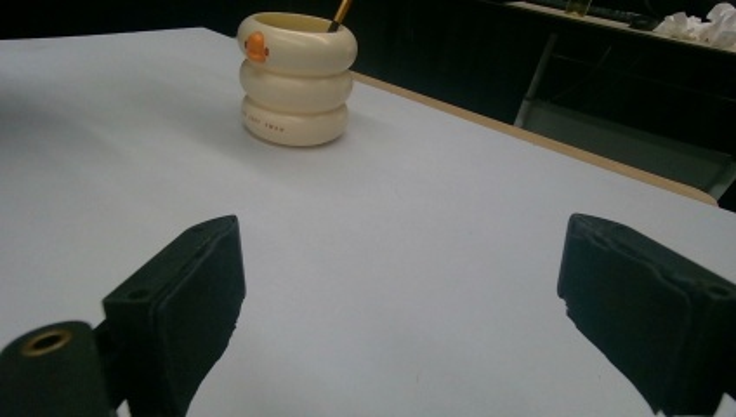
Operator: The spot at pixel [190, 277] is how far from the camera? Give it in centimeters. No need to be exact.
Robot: 7
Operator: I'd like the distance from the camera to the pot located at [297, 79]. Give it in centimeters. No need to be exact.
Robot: 31
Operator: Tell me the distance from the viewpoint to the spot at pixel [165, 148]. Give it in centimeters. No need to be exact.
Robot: 32
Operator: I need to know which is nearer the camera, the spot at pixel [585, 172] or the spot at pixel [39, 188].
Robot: spot at pixel [39, 188]
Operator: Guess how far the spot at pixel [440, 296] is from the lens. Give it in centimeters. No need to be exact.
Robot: 22
